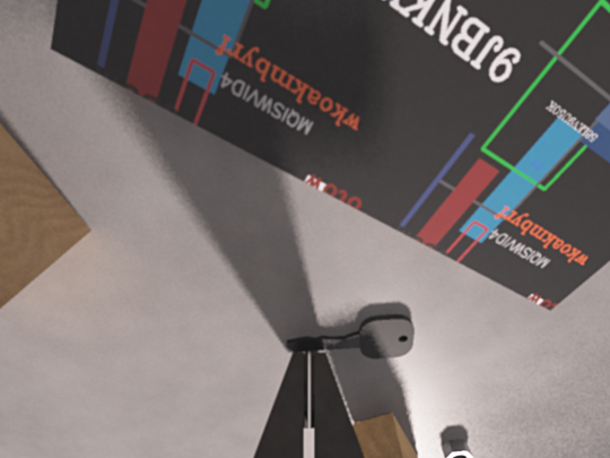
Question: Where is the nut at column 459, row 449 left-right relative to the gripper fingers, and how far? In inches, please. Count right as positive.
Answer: 3.2

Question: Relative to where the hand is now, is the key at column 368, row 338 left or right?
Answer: right

